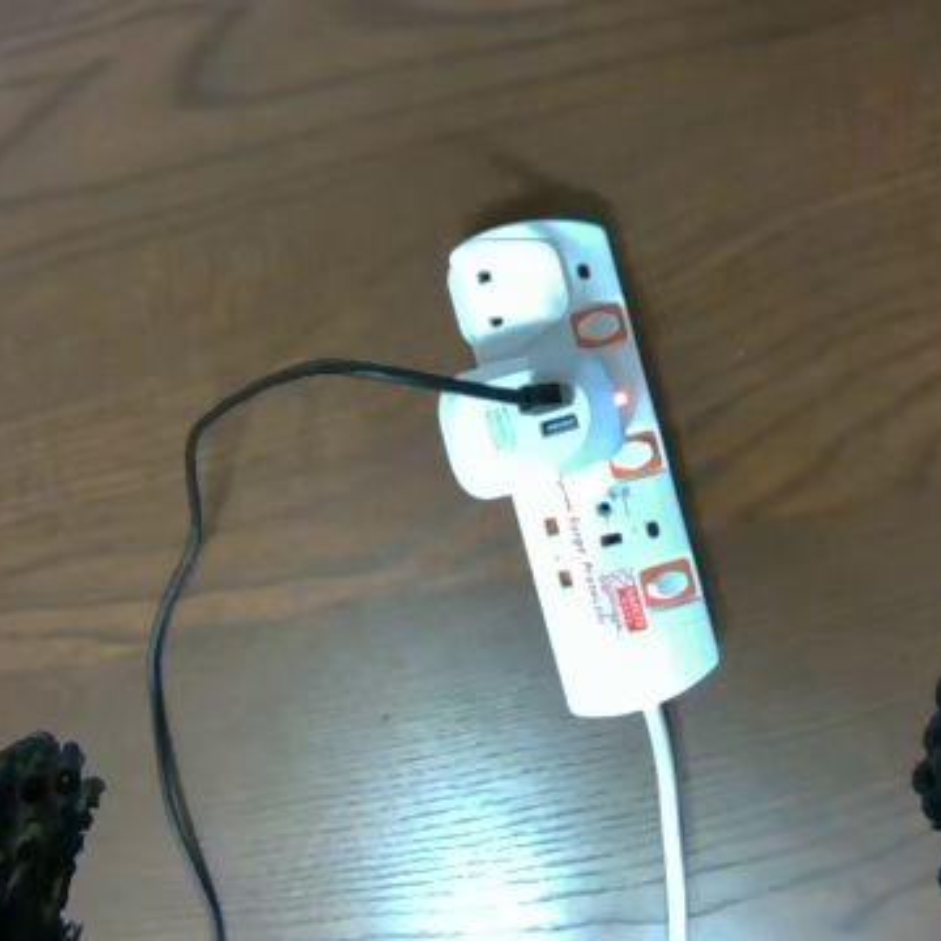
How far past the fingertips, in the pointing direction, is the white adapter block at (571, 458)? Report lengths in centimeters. 21.9cm more.
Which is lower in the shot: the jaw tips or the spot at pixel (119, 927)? In the shot, the spot at pixel (119, 927) appears lower than the jaw tips.
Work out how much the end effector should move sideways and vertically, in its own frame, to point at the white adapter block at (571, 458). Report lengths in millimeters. Shift 37mm right and 58mm down.
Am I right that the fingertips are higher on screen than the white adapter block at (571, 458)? No.
